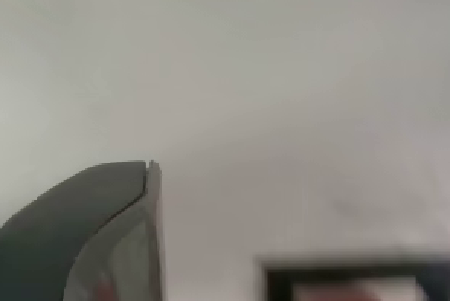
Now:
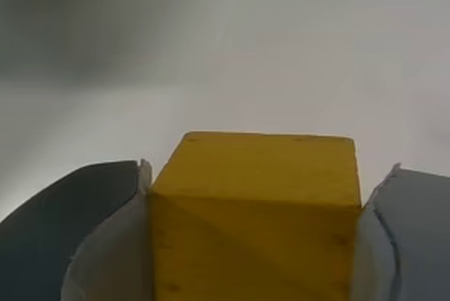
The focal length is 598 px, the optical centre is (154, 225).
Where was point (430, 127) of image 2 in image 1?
[337, 202]
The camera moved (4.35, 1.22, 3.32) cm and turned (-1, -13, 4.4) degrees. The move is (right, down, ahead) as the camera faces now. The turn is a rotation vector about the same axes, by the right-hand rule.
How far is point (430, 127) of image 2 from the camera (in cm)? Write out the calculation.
In image 1: (337, 202)
Lens distortion: small
Corrected for the turn = (337, 202) rotated by (1, 13, -4.4) degrees = (497, 168)
Shift in x = 497 − 430 = 67 px
Pixels from centre = 497 − 154 = 343 px
Depth = (focal length × move right − pixels from centre × move ahead) ÷ shift = (598 × 4.35 − 343 × 3.32) ÷ 67 = (2601.3 − 1138.76) ÷ 67 = 1462.54 ÷ 67 = 21.8 cm
